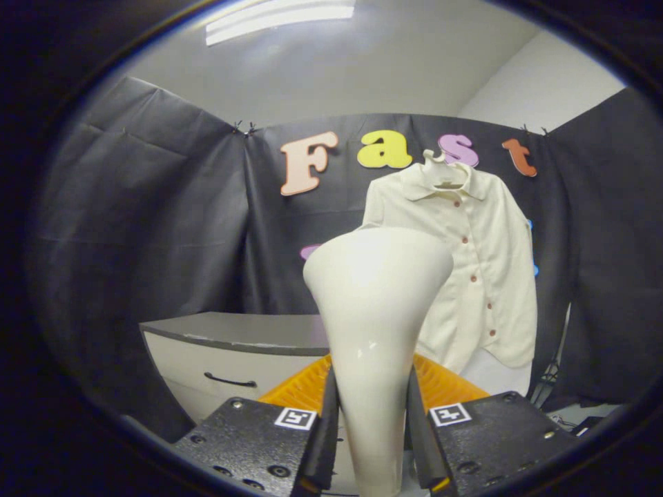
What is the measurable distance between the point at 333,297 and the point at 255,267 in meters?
0.76

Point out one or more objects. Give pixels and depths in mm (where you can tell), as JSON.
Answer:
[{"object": "cream button-up shirt", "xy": [479, 262], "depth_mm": 376}, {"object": "white garment steamer", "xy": [376, 304], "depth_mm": 103}, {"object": "grey-topped white cabinet", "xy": [231, 345]}]

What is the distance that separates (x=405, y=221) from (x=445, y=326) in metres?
0.25

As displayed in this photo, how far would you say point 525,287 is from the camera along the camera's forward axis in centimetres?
34.5

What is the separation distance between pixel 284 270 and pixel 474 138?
3.543 feet

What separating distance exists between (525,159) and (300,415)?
1.29 meters

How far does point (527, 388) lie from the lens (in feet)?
0.84

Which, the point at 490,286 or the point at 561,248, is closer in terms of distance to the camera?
the point at 490,286

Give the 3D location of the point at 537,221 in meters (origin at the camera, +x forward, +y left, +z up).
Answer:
(0.680, -0.887, 0.152)

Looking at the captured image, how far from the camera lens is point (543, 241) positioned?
65.8 centimetres

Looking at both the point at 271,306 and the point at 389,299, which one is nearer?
the point at 389,299

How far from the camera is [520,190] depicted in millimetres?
712

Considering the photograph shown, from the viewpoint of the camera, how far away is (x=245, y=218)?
818 millimetres

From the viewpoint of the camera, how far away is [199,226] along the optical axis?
749 millimetres

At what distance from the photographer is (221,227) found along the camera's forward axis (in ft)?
2.62

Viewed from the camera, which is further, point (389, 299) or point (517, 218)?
point (517, 218)

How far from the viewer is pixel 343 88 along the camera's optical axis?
139.7 centimetres

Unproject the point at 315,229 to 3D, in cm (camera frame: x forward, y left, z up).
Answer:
(79.6, 5.6, 7.7)
